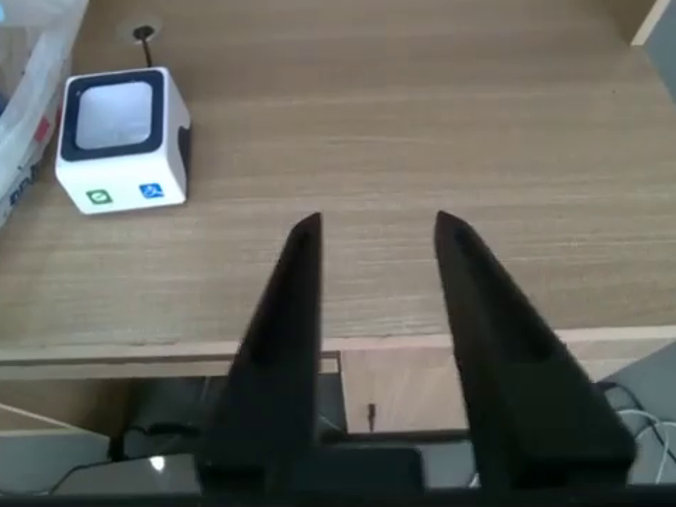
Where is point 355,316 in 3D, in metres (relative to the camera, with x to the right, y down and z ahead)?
(0.013, 0.048, 0.351)

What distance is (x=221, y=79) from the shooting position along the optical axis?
477 millimetres

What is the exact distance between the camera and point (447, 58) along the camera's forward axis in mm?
497

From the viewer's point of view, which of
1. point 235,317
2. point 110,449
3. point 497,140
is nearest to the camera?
point 235,317

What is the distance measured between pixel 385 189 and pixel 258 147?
0.411 ft

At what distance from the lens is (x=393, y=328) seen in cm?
34.8

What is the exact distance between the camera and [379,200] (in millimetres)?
403

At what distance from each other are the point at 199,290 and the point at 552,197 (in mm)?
315

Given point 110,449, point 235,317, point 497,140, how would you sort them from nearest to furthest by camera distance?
point 235,317, point 497,140, point 110,449

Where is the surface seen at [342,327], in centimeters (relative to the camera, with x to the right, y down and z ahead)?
(0.4, 5.6, 34.7)

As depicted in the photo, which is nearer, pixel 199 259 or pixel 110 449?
pixel 199 259

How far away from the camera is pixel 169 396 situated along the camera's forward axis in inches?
38.57

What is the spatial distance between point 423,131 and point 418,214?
97 mm

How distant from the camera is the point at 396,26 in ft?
1.720

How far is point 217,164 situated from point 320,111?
11.5 centimetres

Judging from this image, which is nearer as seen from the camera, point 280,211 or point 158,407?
point 280,211

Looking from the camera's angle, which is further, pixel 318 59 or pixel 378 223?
pixel 318 59

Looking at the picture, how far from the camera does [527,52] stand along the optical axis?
1.655 feet

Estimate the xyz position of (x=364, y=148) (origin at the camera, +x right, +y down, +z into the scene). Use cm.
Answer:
(2.4, -9.8, 43.2)

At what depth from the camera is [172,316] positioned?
1.137ft

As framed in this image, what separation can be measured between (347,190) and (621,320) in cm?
24.5

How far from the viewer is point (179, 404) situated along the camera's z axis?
0.971 meters

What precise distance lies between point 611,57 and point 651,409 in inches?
29.64
